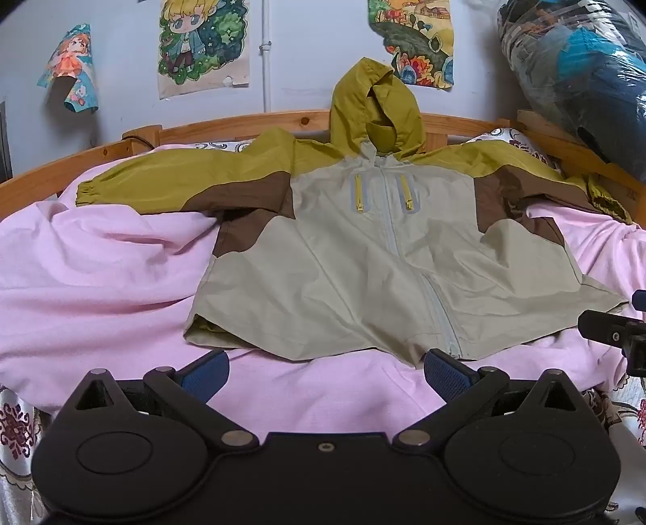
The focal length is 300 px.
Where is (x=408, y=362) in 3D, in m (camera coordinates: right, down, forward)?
(0.067, 0.068, 0.235)

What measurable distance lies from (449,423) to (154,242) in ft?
1.170

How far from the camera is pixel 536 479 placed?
0.038 metres

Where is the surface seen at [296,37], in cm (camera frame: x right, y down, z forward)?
(-8.2, -64.2, 61.3)

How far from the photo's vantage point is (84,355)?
180 mm

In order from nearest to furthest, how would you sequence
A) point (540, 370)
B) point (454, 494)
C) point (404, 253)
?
point (454, 494) → point (540, 370) → point (404, 253)

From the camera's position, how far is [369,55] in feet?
2.161

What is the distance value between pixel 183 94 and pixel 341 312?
75.0 cm

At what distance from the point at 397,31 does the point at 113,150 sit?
2.635 feet

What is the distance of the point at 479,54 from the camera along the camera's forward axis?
655mm

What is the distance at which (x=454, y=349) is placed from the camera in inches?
9.26

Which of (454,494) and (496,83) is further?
(496,83)

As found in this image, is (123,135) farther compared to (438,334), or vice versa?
(123,135)

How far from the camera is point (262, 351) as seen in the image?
0.251m

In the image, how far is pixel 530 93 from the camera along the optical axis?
54.8 cm

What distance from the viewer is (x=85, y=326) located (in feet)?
0.604

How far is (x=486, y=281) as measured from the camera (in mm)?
335

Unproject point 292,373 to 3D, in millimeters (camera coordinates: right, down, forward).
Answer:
(-26, 73, 224)

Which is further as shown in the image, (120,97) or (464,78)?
(464,78)

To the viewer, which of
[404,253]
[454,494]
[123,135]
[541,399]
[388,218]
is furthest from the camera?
[123,135]

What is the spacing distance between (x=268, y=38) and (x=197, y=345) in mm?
786

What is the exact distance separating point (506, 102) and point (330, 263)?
0.894 meters

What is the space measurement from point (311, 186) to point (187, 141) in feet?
1.218
